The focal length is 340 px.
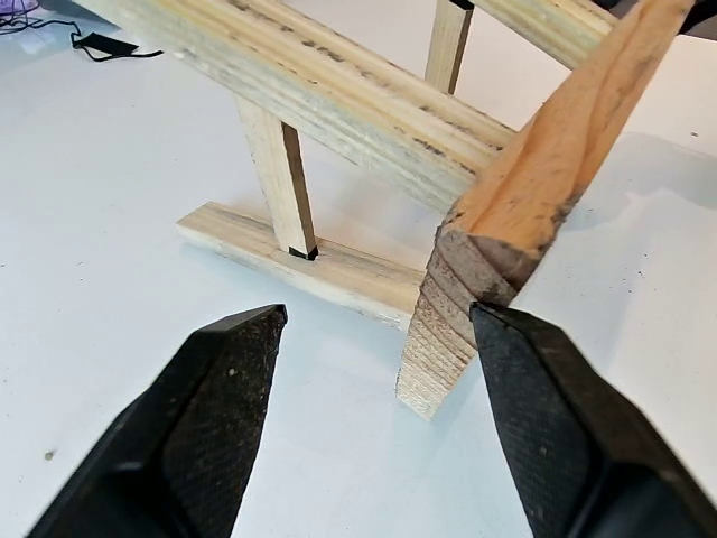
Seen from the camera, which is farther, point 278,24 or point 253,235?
point 253,235

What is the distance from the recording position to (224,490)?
67 millimetres

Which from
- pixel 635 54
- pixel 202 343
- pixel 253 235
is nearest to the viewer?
pixel 202 343

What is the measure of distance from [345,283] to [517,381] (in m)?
0.162

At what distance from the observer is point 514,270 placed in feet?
0.273

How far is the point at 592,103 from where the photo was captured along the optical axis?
0.102 metres

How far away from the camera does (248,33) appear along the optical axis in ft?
0.409

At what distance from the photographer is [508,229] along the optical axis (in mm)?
85

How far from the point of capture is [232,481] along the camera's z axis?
7.0 centimetres

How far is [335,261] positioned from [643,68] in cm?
17.7

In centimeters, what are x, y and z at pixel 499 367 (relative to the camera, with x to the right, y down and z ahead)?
(3.1, 1.8, 8.0)

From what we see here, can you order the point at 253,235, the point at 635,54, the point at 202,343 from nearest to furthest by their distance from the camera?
the point at 202,343 < the point at 635,54 < the point at 253,235

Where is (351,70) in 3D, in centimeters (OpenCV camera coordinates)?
(-0.6, -8.0, 12.3)

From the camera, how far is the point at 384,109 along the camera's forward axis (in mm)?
116

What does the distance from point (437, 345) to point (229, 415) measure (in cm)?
7.7

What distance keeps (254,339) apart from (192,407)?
27 millimetres

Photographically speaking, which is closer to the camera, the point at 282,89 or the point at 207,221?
the point at 282,89

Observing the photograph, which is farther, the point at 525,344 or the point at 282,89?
the point at 282,89

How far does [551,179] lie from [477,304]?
38mm

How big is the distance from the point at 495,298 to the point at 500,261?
0.012 meters

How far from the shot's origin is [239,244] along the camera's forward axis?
24.7cm

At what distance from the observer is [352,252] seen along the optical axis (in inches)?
9.51

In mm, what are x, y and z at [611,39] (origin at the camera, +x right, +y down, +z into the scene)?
(85, -87, 116)
